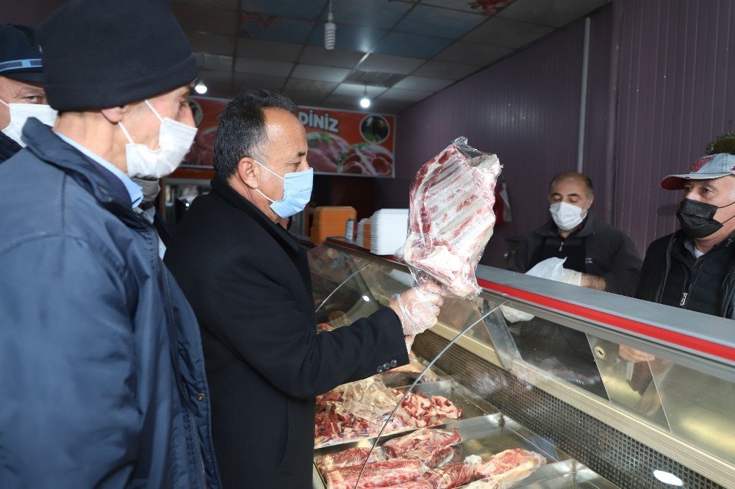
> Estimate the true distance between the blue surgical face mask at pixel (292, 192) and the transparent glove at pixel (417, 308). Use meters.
0.377m
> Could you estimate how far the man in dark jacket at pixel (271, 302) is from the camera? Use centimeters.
100.6cm
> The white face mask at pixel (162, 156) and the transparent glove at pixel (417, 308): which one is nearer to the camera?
the white face mask
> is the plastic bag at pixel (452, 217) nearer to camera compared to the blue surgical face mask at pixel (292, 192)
yes
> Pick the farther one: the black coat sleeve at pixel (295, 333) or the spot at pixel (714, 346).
the black coat sleeve at pixel (295, 333)
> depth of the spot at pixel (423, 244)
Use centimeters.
106.1cm
